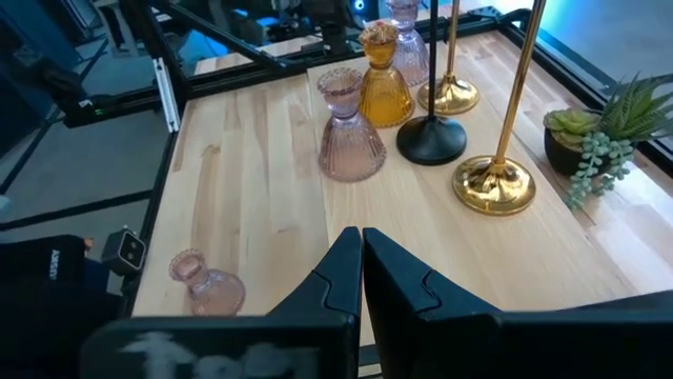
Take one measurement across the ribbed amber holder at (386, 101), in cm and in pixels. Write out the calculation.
Physical span ~ 10.2 cm
Edge pixels: (368, 28), (392, 126)
Span in pixels = sqrt((392 - 368)**2 + (126 - 28)**2) = 101 px
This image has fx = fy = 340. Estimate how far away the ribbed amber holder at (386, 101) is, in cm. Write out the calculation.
Depth = focal length * physical span / span in pixels = 340 * 10.2 / 101 = 34.3 cm
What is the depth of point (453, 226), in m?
0.278
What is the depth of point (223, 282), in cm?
41.0
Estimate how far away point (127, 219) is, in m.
1.715
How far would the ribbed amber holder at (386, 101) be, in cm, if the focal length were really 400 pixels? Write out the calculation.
Depth = focal length * physical span / span in pixels = 400 * 10.2 / 101 = 40.4 cm
